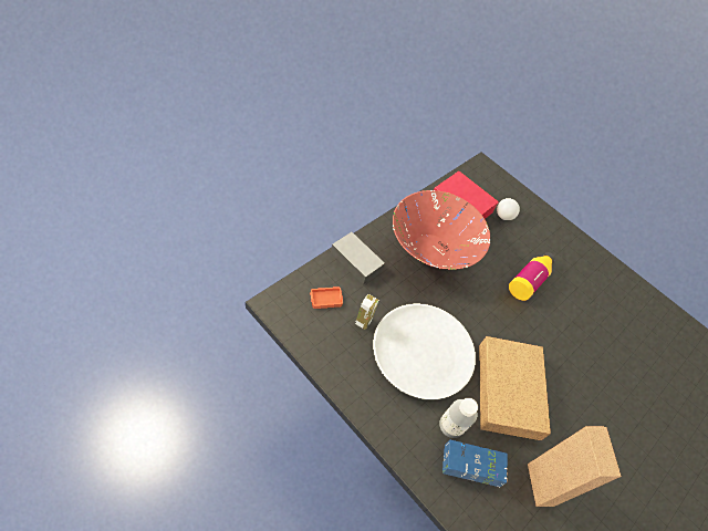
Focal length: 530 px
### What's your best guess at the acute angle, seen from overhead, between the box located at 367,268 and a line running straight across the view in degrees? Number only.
47

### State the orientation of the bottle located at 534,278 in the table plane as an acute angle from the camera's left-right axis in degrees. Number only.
47

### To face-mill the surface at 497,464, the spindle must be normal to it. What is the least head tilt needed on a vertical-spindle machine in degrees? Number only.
0

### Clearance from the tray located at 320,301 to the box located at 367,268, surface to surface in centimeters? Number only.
5.4

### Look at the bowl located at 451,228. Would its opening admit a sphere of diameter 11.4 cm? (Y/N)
Y

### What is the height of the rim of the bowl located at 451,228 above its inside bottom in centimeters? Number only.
8.5

